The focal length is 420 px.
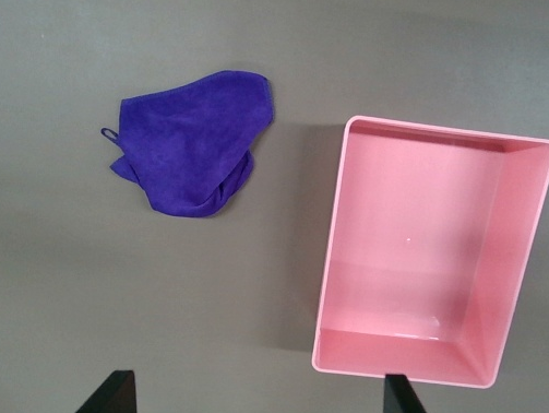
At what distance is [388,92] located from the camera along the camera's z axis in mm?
555

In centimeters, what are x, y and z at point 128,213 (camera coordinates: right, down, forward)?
(-20.8, 1.1, 60.9)

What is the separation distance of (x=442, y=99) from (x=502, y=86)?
0.260 ft

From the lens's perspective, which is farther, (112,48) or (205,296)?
(205,296)

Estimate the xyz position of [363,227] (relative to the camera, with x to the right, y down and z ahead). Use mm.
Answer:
(126, 30, 591)

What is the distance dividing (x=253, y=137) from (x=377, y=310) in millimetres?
309

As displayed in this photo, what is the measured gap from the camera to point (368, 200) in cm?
58.3

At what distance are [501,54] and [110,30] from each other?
0.50 meters

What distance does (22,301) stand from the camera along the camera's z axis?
2.115ft

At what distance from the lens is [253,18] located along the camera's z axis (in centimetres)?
54.7

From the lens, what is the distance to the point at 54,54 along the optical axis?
1.867 feet

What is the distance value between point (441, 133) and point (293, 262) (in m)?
0.27

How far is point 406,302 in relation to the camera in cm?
61.0

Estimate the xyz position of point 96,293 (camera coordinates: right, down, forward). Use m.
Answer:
(-0.266, 0.131, 0.636)

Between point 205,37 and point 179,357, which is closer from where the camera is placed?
point 205,37

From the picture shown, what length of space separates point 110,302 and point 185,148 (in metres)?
0.26

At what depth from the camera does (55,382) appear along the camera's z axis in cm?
67.2

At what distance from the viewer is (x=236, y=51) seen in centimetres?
55.7

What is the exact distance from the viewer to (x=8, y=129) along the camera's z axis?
0.59 m

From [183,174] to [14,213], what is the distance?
0.26 meters

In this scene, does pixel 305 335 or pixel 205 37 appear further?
pixel 305 335
